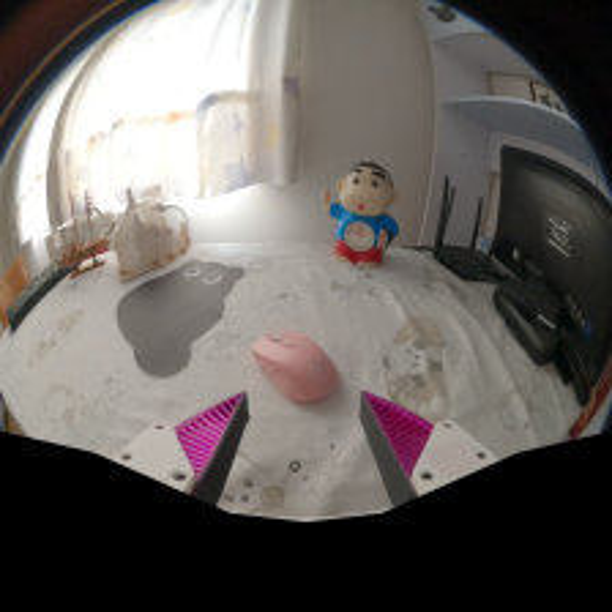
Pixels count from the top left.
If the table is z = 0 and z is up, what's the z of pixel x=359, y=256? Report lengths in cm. 1.7 centimeters
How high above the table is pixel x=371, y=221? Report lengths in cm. 10.2 centimeters
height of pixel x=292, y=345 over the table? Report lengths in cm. 3.1 centimeters
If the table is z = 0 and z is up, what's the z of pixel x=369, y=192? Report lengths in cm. 16.2 centimeters
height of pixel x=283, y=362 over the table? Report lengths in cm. 2.9 centimeters
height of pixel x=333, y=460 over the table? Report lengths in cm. 0.0 centimeters
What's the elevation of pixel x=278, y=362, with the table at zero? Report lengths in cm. 2.8 centimeters
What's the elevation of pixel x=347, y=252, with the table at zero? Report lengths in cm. 2.2 centimeters
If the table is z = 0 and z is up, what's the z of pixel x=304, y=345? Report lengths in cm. 3.3 centimeters
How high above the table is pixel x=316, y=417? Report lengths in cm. 0.0 centimeters
